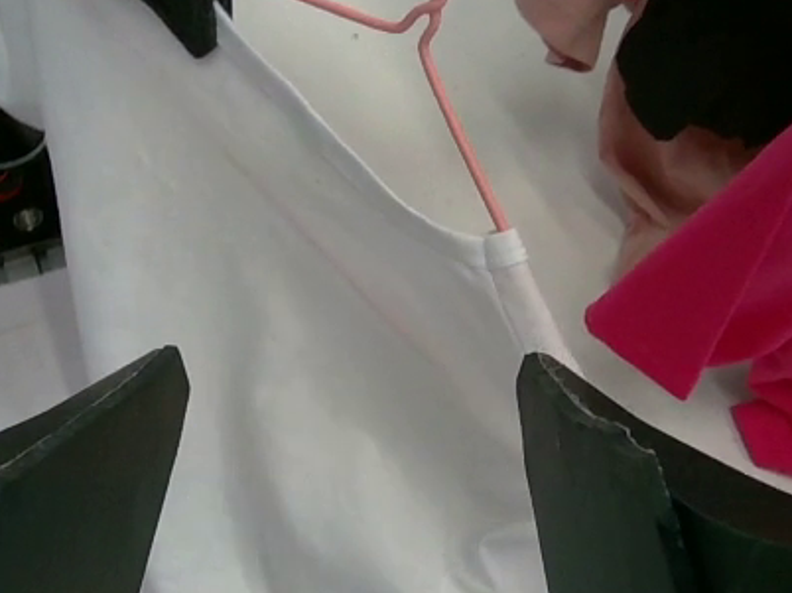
How far the fingers are from the spot at x=511, y=255 in cm? Roughly is fine. Answer in a sentence.
The distance from the fingertips to the spot at x=511, y=255 is 15 cm.
how far the t-shirt at x=284, y=448 from gripper fingers
Give it in cm. Roughly is fine. Answer in a sentence.
The separation between the fingertips and the t-shirt at x=284, y=448 measures 26 cm.
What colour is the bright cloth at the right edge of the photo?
The cloth is bright pink.
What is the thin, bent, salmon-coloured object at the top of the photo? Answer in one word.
Hanger
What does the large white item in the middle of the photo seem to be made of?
Thin fabric
